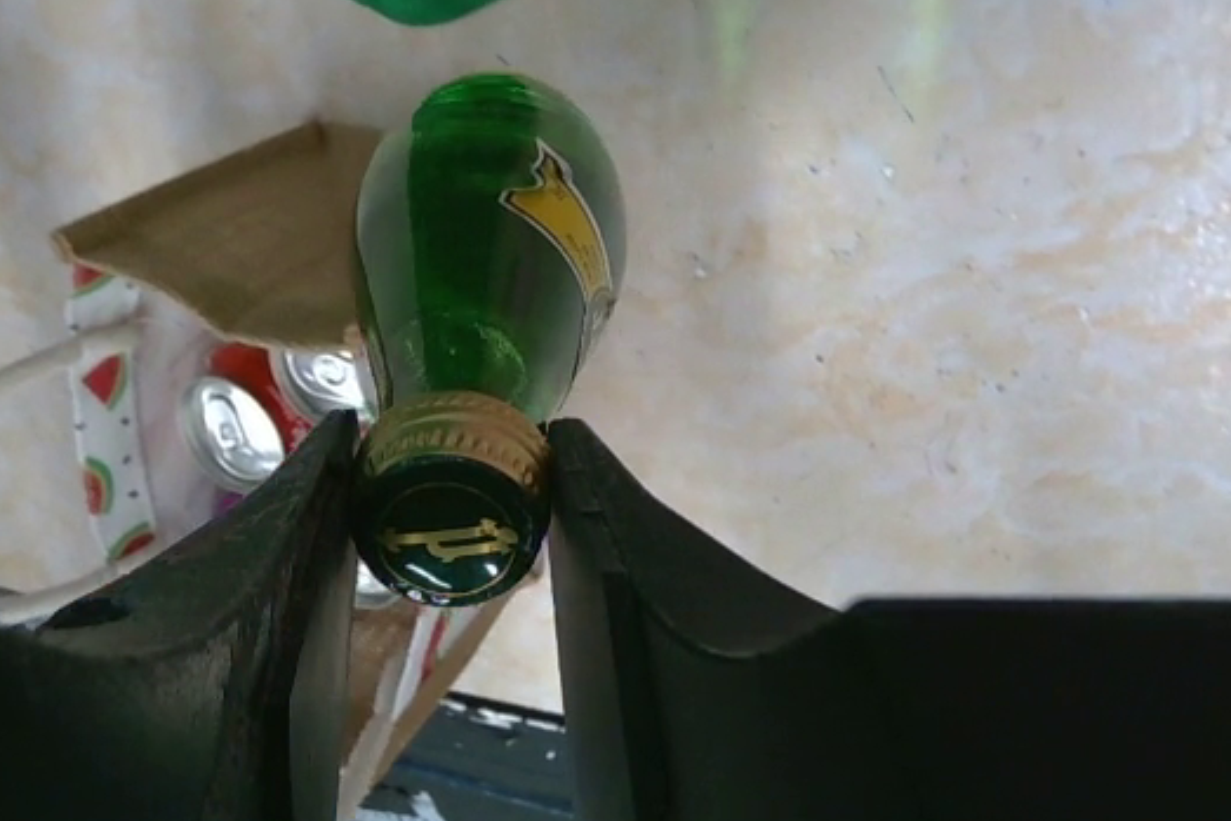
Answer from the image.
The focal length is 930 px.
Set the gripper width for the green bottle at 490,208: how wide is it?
Something like 4.2 cm.

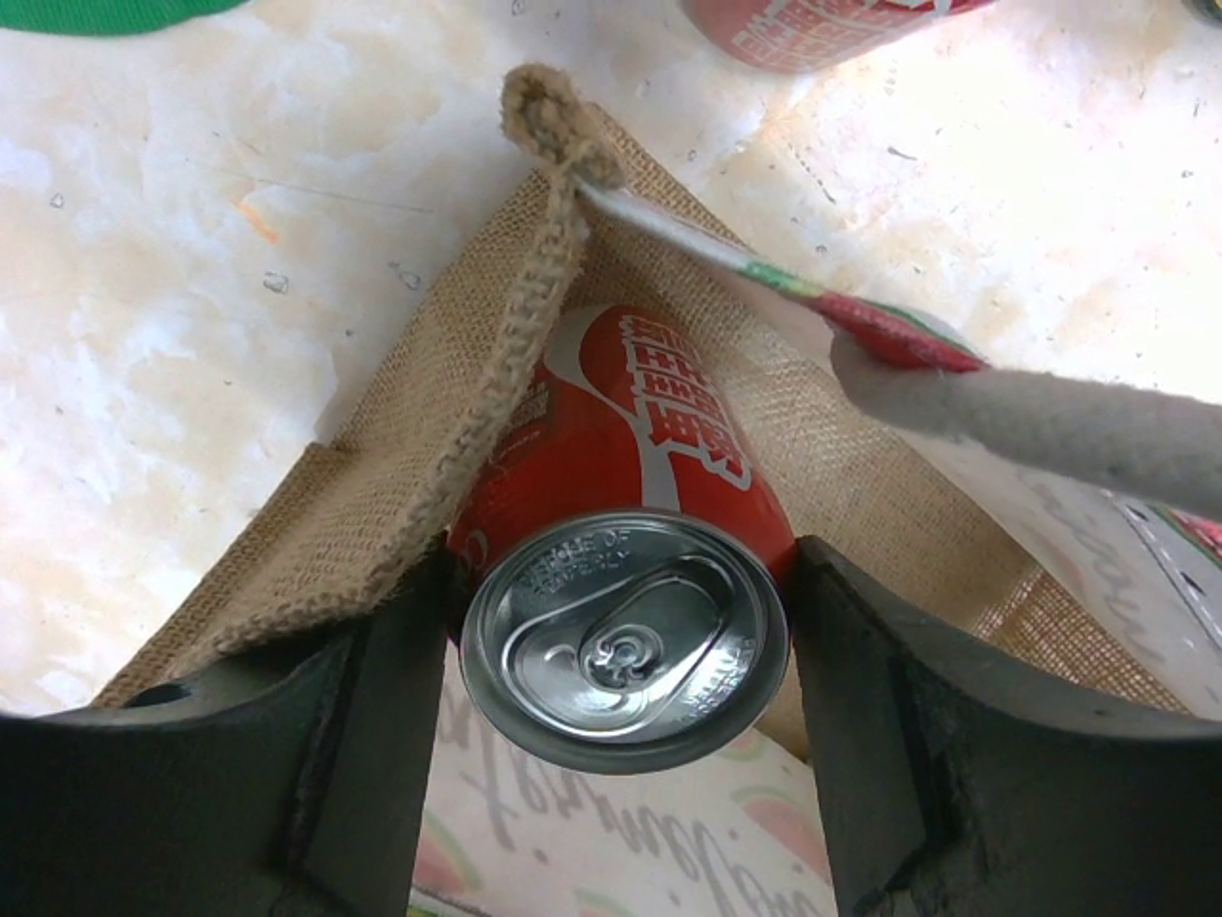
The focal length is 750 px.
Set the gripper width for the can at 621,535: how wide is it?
Something like 5.7 cm.

